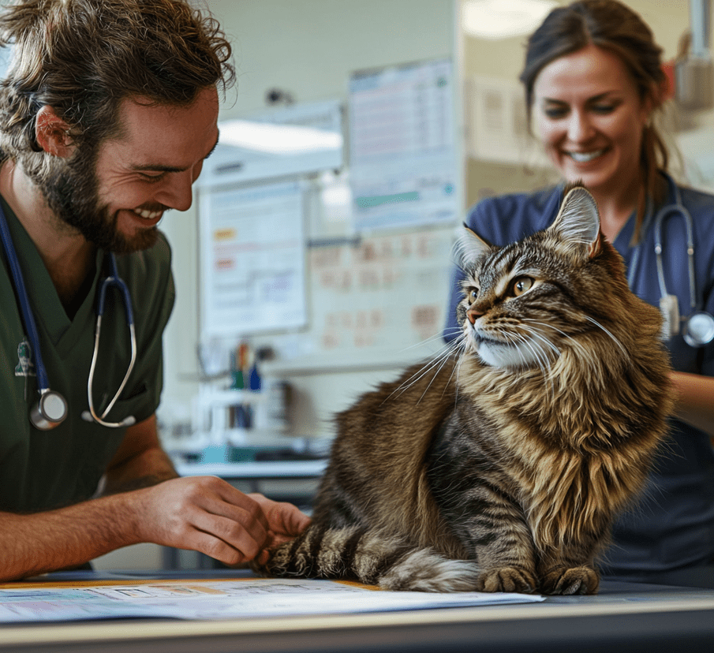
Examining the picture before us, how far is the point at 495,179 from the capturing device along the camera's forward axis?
2928 mm

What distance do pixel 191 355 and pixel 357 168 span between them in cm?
147

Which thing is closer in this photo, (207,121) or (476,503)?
(476,503)

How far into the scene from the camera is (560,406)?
2.82 ft

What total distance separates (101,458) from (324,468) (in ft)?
1.48

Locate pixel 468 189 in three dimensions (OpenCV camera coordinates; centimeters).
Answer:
(47, -57, 295)

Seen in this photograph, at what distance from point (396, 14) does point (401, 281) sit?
4.50 ft

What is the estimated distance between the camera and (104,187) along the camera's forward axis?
45.8 inches

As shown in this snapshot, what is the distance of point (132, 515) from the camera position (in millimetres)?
1021

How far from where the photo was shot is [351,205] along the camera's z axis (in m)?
3.78

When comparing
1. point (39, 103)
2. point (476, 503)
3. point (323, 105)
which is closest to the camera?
point (476, 503)

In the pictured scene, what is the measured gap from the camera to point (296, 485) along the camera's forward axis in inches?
111

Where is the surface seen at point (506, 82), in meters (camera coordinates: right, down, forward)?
(0.62, -1.01, 2.93)

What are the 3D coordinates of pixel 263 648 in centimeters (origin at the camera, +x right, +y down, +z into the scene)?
(-6, 22, 47)

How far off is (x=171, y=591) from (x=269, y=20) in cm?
384

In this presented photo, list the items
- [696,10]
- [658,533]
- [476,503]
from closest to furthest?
[476,503], [658,533], [696,10]

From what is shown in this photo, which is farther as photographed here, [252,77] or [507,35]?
[252,77]

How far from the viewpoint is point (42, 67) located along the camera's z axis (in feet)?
3.69

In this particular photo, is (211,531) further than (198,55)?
No

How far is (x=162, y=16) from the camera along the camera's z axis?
1.14 m

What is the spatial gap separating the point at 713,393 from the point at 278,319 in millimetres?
2999

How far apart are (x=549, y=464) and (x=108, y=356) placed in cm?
88

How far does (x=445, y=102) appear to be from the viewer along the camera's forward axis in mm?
3553
